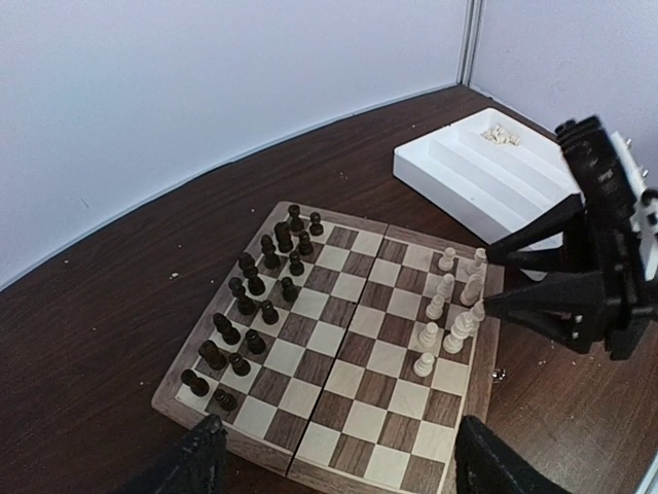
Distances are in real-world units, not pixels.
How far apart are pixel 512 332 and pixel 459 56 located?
0.70 m

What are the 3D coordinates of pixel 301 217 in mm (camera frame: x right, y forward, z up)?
(-45, 417, 48)

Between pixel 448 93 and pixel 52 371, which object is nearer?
pixel 52 371

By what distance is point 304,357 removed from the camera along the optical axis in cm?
30.2

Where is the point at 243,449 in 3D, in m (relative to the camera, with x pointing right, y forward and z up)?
(-0.078, 0.248, -0.158)

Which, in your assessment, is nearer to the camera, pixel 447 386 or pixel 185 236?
pixel 447 386

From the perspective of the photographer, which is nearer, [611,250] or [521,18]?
[611,250]

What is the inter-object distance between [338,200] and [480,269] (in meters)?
0.21

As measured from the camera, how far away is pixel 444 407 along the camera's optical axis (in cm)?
26.7

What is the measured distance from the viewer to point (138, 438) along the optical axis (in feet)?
0.88

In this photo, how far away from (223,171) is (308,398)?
15.56 inches

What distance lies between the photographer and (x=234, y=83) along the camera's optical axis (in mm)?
488

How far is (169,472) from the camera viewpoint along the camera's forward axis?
0.196 feet

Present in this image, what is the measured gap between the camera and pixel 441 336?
0.31 metres

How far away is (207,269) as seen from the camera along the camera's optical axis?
0.40 metres

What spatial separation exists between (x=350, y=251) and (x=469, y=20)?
27.23 inches

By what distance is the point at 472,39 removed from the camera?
0.69m
